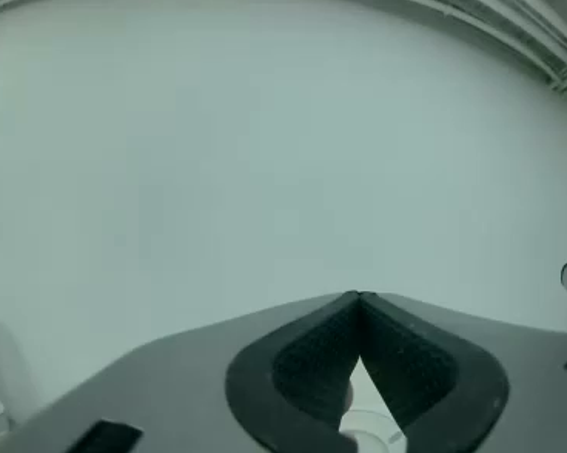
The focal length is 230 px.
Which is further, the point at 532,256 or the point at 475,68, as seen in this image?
the point at 475,68

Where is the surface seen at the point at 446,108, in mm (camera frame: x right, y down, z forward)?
(719, -528, 788)

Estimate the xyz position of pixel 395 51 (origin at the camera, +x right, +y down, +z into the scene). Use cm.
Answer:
(49.3, -83.4, 82.1)

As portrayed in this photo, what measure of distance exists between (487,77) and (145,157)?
174.2 centimetres

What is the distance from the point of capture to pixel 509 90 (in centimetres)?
82.1

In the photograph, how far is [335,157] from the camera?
75.2 cm

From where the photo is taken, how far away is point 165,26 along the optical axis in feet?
2.669

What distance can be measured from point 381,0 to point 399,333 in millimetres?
1613

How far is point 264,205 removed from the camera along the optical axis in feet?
2.405

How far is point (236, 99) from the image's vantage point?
0.774 m

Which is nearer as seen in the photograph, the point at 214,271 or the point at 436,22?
the point at 214,271

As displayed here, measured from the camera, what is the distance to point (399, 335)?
7.8 centimetres

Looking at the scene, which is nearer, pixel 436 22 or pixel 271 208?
pixel 271 208

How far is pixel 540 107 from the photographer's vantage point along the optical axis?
0.815 metres

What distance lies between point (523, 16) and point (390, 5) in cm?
92.3

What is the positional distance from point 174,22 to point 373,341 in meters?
1.316

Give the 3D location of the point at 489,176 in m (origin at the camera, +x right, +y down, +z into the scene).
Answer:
(0.896, -0.195, 0.749)

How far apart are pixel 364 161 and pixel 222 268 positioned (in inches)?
22.75

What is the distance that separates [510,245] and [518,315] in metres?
0.320

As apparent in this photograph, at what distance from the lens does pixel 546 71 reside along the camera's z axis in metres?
0.762

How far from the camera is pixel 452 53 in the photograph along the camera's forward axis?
838 millimetres
